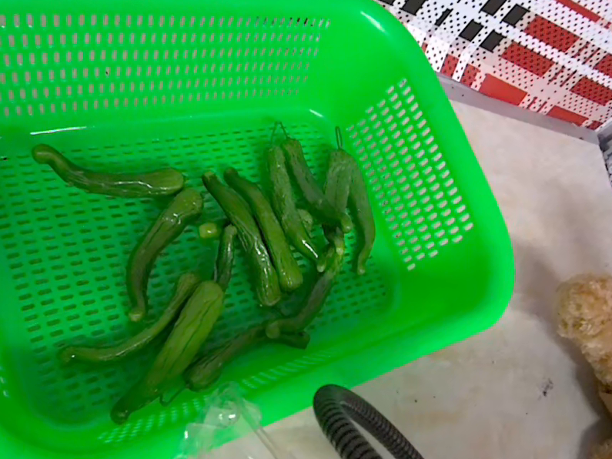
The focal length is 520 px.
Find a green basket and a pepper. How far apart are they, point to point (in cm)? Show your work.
Green basket: pixel (143, 72), depth: about 36.7 cm
Pepper: pixel (164, 182), depth: about 37.5 cm
Gap in the image plane: about 7.2 cm
Depth gap = 37.5 - 36.7 = 0.8 cm
Total distance = sqrt(gap in the image plane^2 + depth gap^2) = sqrt(7.2^2 + 0.8^2) = 7.2 cm
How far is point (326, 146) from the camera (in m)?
0.476
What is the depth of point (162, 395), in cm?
32.9
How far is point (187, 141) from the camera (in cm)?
41.3
